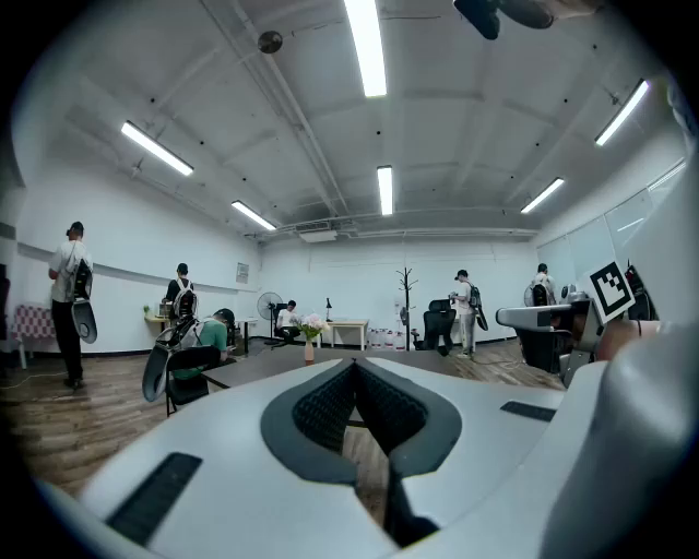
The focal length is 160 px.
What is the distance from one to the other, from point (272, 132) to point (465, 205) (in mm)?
4458

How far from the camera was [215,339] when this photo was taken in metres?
1.123

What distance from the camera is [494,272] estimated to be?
3276 mm

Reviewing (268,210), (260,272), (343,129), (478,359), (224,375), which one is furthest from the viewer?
(260,272)

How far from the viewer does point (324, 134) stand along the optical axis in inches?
77.23

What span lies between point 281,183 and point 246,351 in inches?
136.09

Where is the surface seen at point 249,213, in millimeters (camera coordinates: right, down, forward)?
(-1840, -1179, 2636)

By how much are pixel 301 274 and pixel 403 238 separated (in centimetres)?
278.0

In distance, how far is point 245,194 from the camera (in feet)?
9.152

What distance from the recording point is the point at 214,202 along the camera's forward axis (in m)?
2.741

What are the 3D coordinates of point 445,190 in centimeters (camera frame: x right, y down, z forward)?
(212.6, -196.4, 315.8)

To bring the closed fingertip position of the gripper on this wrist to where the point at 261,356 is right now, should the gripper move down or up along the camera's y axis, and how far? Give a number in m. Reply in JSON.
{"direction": "down", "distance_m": 0.464}

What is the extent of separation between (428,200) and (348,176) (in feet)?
6.692

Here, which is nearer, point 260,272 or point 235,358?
point 235,358

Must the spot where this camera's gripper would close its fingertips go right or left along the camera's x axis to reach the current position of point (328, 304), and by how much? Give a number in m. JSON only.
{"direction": "left", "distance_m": 0.454}

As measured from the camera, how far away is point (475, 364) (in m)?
2.118

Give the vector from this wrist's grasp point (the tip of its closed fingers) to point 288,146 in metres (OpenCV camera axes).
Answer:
(-0.893, -1.948, 1.823)

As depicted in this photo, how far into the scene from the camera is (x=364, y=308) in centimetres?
378.1

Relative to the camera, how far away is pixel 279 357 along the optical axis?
38.08 inches

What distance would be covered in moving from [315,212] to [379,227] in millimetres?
1638

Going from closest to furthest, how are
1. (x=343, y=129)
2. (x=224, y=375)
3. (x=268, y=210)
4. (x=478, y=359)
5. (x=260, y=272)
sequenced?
(x=224, y=375), (x=343, y=129), (x=478, y=359), (x=268, y=210), (x=260, y=272)

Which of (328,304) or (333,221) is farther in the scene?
(333,221)

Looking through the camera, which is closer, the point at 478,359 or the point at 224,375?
the point at 224,375

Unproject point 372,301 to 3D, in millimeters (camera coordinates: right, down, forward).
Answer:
(525, 560, 3771)

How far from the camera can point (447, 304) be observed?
2026mm

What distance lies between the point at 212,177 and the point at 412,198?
13.560 feet

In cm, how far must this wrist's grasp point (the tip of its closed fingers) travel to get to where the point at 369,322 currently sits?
373.3
